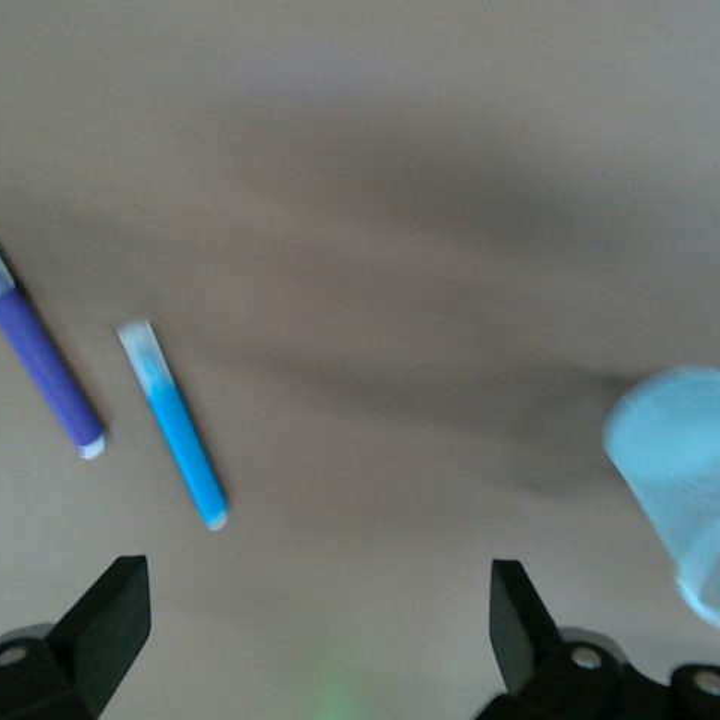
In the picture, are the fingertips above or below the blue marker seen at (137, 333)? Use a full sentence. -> The fingertips appear below the blue marker seen at (137, 333) in the picture.
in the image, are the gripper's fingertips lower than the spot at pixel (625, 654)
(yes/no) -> No.
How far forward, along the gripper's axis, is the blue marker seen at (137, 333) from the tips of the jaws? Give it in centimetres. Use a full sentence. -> Along the tool axis, the blue marker seen at (137, 333) sits beyond the tool tip by 12.6 cm.
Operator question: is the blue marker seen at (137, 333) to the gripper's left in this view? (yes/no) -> yes
